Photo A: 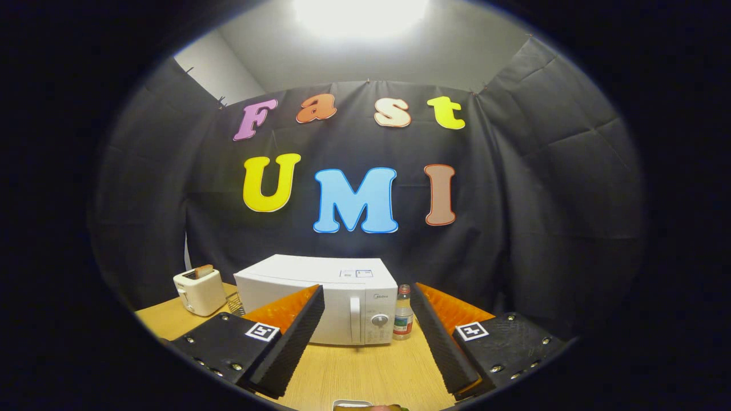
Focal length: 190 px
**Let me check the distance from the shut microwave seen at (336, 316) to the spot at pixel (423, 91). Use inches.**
49.2

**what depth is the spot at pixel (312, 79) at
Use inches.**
40.8

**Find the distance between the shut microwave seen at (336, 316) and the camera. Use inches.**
14.3

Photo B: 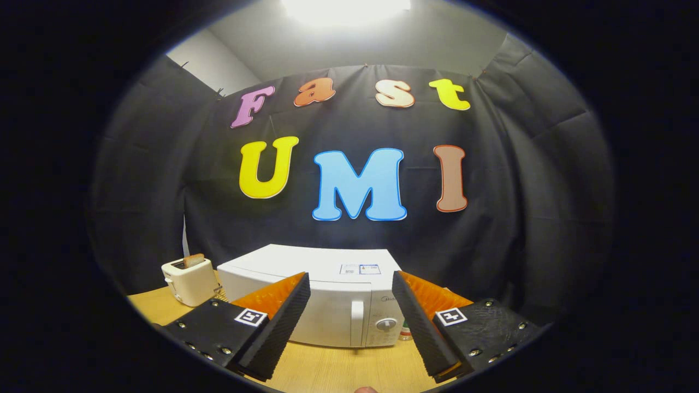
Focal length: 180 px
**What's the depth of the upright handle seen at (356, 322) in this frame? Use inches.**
9.8

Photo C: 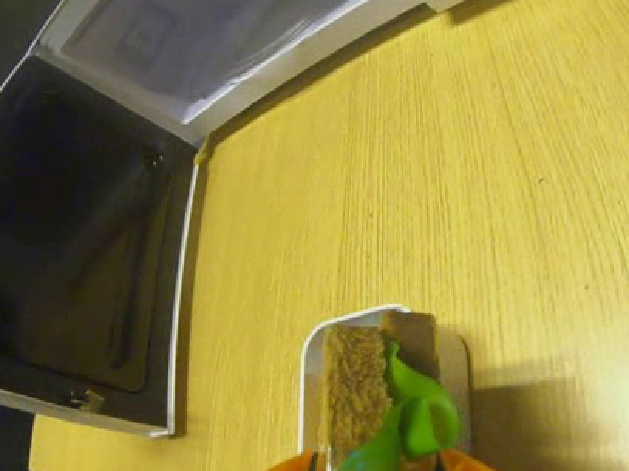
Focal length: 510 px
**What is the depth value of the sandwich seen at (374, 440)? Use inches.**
4.3

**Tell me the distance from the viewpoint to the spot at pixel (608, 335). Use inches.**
7.1

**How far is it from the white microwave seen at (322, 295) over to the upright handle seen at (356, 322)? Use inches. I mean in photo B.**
3.4

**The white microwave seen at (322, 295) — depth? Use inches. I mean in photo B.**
10.3

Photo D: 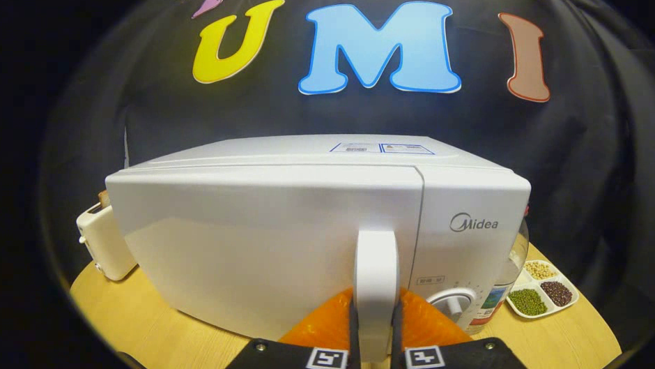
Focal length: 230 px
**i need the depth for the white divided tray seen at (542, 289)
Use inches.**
7.5

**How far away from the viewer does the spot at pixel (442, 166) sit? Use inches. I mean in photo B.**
24.9

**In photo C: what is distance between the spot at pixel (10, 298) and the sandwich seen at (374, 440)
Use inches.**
12.8

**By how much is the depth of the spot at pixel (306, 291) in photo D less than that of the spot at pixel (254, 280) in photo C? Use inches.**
10.0

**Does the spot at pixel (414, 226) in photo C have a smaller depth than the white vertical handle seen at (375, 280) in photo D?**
No

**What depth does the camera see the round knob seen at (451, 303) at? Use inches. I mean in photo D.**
4.6

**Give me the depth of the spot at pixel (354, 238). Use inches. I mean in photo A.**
29.6

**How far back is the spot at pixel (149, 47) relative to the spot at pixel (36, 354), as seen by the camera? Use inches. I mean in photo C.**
4.6

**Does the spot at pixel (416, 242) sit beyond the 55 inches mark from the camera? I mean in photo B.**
No

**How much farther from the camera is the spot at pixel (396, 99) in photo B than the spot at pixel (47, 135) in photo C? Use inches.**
11.1

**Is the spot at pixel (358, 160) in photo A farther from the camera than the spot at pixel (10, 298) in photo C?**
Yes

